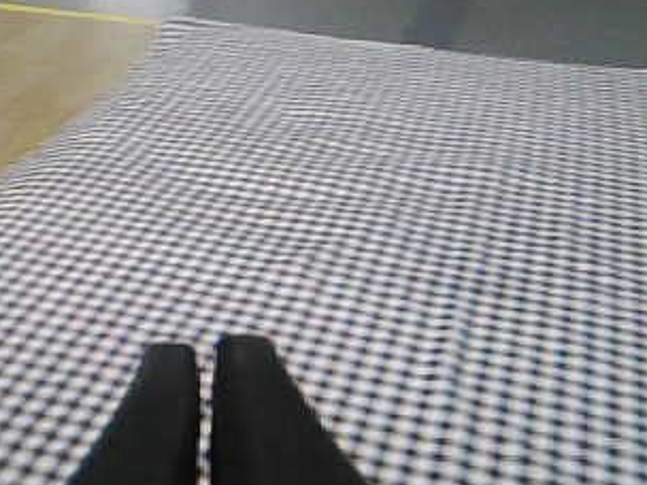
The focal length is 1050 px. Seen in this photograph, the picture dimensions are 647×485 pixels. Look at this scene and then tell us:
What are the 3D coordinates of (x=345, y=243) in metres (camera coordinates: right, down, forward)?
(0.022, 0.001, 1.071)

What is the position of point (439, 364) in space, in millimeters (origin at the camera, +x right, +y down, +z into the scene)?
(95, 101, 910)

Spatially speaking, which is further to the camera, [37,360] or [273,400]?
[37,360]

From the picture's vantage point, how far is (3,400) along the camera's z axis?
83.1cm

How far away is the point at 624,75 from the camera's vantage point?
154.2 centimetres

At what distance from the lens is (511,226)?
1.124 meters

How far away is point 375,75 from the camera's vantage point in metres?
1.505

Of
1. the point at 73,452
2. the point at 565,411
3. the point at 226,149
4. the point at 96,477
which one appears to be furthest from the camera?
the point at 226,149

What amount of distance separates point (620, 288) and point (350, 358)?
0.946ft

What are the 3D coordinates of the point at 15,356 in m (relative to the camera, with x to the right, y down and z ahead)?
(-0.259, 0.097, 0.879)

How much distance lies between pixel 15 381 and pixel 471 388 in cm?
36.9

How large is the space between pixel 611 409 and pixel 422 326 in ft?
0.551

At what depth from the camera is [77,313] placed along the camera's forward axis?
3.083 feet

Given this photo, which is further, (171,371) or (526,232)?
(526,232)

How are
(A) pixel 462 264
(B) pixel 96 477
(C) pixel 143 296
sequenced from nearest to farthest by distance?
(B) pixel 96 477 < (C) pixel 143 296 < (A) pixel 462 264

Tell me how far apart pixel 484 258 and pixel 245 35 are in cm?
73.2

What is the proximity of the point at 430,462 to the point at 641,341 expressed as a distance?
25.7cm

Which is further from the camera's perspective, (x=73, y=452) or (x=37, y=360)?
(x=37, y=360)

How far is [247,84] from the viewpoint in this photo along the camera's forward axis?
4.813 feet

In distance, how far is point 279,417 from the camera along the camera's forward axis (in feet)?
0.326

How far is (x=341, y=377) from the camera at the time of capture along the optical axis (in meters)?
0.809

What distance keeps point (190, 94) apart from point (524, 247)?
0.549m

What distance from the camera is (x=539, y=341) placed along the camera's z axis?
0.944 meters
